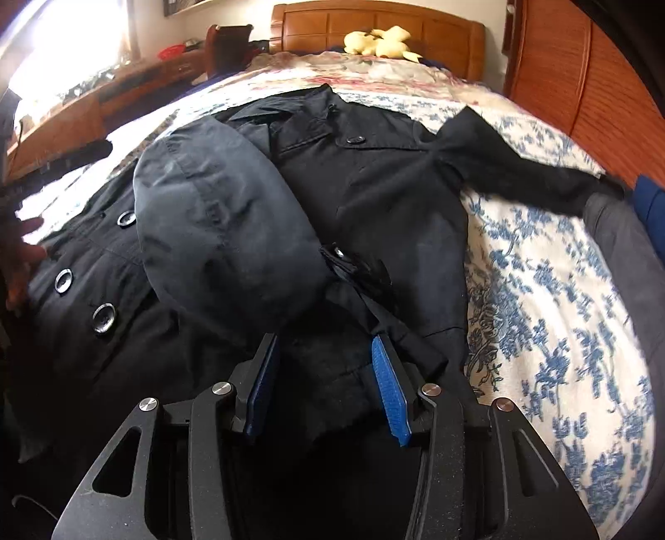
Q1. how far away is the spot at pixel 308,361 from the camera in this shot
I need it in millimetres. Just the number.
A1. 114

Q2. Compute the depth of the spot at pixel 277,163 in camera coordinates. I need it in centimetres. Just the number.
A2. 26.6

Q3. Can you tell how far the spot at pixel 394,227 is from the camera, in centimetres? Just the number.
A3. 18.3

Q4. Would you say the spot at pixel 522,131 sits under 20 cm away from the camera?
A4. nope

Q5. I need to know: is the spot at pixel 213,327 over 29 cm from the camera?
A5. nope

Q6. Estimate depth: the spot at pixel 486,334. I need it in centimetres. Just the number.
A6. 13.0

